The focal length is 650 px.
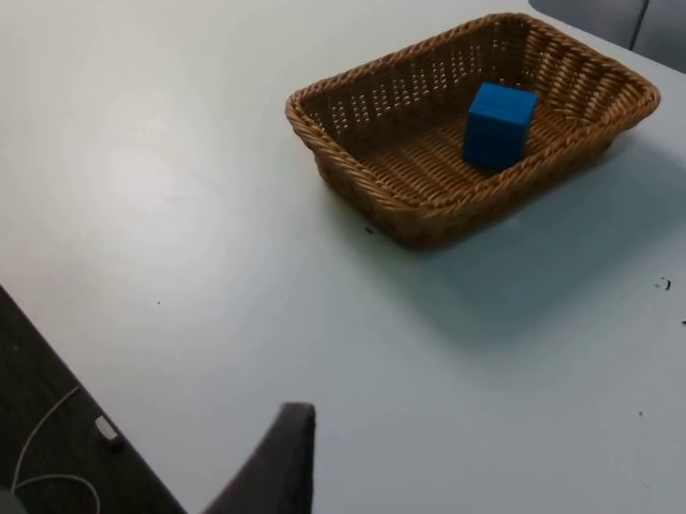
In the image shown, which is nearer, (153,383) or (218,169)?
(153,383)

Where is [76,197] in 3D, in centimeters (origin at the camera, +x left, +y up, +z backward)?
(22.0, 6.6, -54.7)

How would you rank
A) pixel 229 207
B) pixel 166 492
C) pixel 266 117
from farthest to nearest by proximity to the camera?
pixel 266 117 → pixel 229 207 → pixel 166 492

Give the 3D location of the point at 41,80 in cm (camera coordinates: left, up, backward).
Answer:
(30.1, 19.7, -66.2)

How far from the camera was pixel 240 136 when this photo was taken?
0.607 m

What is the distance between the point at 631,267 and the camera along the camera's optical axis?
20.04 inches

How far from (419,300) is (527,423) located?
11.6cm

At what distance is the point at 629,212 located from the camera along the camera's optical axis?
552 mm

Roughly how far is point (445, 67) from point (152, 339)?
366 millimetres

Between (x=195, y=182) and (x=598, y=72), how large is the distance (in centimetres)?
36.8

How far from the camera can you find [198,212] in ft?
1.762

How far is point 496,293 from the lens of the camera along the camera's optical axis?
1.594 feet

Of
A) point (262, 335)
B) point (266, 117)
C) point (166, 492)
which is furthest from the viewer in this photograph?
point (266, 117)

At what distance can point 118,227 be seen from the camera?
1.720 ft

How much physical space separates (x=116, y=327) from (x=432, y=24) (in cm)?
51.5

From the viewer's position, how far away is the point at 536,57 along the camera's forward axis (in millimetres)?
629

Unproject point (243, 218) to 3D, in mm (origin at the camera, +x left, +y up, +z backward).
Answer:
(80, 47, -533)

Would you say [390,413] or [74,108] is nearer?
[390,413]

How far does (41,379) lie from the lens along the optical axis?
130.7 cm

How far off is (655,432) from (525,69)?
1.241 ft

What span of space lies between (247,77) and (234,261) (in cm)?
25.9

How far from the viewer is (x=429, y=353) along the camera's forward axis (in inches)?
17.61

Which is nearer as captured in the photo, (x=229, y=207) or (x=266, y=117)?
(x=229, y=207)
